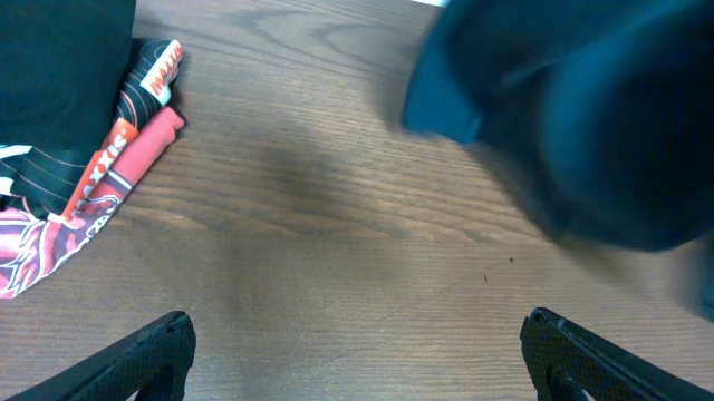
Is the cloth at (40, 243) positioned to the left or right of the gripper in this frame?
left
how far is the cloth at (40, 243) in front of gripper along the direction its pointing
0.138 meters
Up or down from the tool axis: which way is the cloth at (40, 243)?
down
